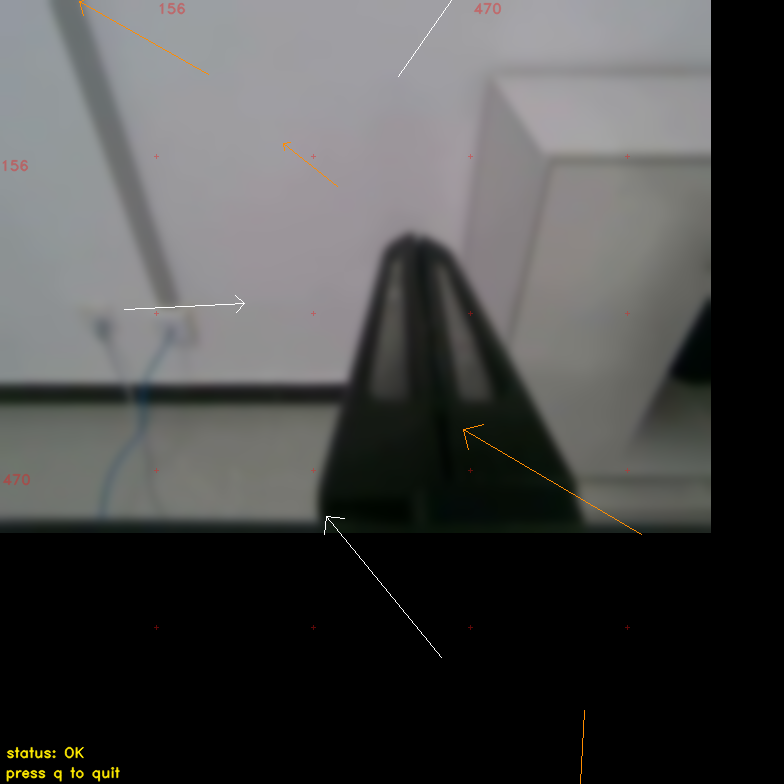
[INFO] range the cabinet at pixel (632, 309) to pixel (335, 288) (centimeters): 59.3
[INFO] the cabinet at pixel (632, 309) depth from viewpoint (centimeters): 67.5
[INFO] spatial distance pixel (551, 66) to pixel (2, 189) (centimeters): 100.5
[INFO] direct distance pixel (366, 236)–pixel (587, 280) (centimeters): 45.8
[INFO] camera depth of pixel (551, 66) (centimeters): 77.2
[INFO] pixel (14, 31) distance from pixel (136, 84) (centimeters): 18.1
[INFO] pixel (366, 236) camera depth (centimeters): 98.4
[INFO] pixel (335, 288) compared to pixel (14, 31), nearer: pixel (14, 31)
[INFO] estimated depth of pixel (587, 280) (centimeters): 63.9
